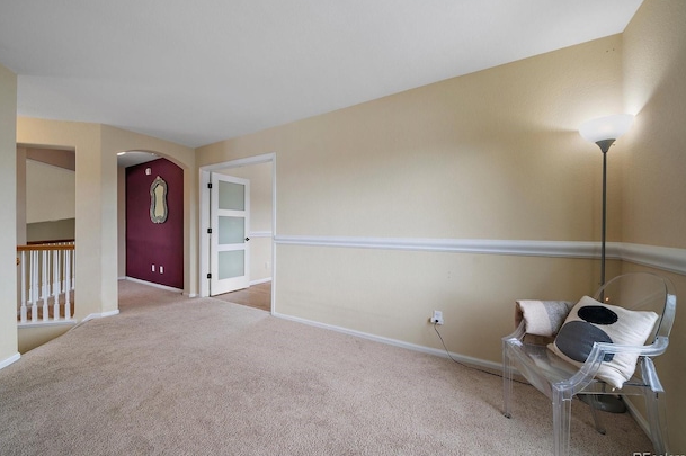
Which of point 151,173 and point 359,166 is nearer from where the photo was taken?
point 359,166

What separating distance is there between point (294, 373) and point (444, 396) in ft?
3.35

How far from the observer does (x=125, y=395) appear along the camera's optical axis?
159 centimetres

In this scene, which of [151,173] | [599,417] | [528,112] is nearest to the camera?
[599,417]

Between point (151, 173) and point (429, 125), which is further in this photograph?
point (151, 173)

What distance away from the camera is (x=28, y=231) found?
4.49 m

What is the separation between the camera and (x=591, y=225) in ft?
5.35

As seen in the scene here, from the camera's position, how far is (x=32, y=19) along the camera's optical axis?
151 cm

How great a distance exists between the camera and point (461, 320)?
2.02 m

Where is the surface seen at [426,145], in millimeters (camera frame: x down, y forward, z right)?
(-705, 2179, 717)

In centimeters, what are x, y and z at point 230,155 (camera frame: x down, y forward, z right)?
(-101, 360, -158)

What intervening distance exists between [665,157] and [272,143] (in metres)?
3.20

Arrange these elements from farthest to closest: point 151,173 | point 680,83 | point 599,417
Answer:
1. point 151,173
2. point 599,417
3. point 680,83

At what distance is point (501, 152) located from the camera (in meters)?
1.88

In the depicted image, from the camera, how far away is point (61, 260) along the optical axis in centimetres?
317

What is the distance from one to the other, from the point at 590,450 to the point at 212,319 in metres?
3.23

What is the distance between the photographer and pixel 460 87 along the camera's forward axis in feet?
6.70

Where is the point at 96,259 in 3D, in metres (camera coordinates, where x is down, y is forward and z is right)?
(0.38, 3.09, -2.95)

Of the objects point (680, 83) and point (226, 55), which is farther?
point (226, 55)

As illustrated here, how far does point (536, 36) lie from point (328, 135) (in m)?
1.80

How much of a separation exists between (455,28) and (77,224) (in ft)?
14.0

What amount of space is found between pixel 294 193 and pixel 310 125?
30.5 inches

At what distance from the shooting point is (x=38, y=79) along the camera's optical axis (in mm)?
2122
